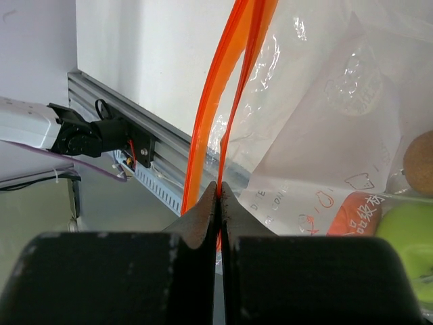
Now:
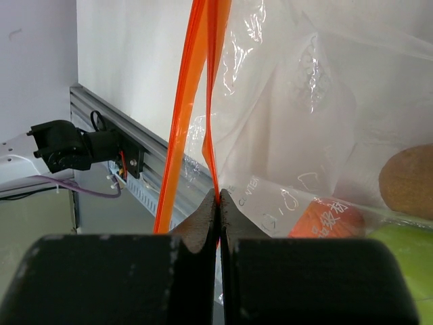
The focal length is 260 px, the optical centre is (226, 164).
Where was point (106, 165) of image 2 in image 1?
[111, 154]
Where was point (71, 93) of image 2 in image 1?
[69, 79]
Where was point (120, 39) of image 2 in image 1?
[127, 23]
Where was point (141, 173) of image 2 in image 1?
[152, 162]
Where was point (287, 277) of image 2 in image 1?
on the gripper
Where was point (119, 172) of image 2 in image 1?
[126, 162]
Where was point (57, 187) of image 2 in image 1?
[56, 176]
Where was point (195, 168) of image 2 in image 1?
[213, 158]
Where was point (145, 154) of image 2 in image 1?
[157, 143]
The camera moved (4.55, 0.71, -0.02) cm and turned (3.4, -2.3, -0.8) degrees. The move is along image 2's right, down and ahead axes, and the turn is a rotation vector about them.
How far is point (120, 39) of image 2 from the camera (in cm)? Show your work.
Same point in image 1: (127, 23)
Lens distortion: small
Without the rotation = (127, 23) rotated by (-3.4, 2.3, 0.8) degrees = (143, 43)
Shift in x = 143 - 120 = 23 px
Pixels from centre = 143 - 226 = -83 px
Depth = (focal length * move right - pixels from centre * move ahead) / shift = (260 * 4.55 - (-83) * (-0.02)) / 23 = (1183 - 1.66) / 23 = 1181.34 / 23 = 51.4 cm
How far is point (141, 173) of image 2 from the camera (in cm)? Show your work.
Same point in image 1: (152, 162)
Lens distortion: small
Without the rotation = (152, 162) rotated by (-3.4, 2.3, 0.8) degrees = (163, 176)
Shift in x = 163 - 141 = 22 px
Pixels from centre = 163 - 226 = -63 px
Depth = (focal length * move right - pixels from centre * move ahead) / shift = (260 * 4.55 - (-63) * (-0.02)) / 22 = (1183 - 1.26) / 22 = 1181.74 / 22 = 53.7 cm
